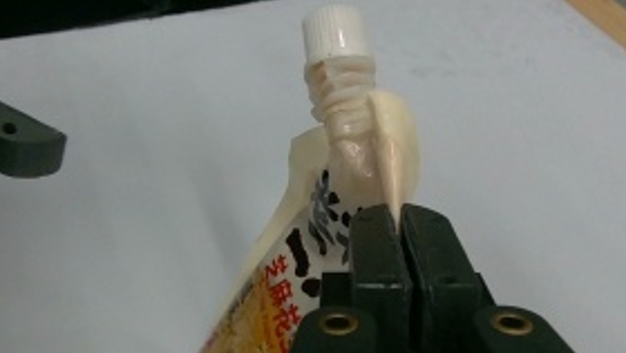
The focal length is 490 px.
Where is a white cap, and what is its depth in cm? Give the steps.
Location: (334, 32)
Opposite edges: (305, 37), (362, 27)
Size in pixels = √((362 − 305)² + (37 − 27)²) = 58 px
Actual size ≈ 1.6 cm
Distance = focal length × actual size / size in pixels = 490 × 1.6 / 58 = 13.5 cm
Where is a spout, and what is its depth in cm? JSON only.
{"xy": [343, 79], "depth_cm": 12.3}
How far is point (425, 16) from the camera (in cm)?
39.7
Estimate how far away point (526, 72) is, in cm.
36.4
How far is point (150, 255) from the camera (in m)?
0.24
